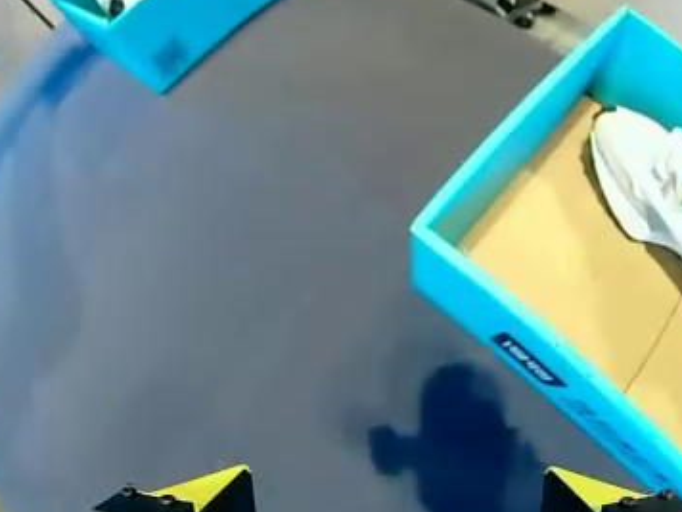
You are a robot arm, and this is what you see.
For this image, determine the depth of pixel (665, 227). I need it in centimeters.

It's roughly 26.6 cm from the lens.

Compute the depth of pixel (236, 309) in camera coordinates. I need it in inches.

14.5 in from the camera.

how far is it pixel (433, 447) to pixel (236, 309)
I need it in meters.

My estimate is 0.218 m.

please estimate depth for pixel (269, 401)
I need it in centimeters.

I'd say 34.0 cm.

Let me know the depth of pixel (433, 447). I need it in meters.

Looks like 0.304 m.

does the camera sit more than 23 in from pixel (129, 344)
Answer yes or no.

No.

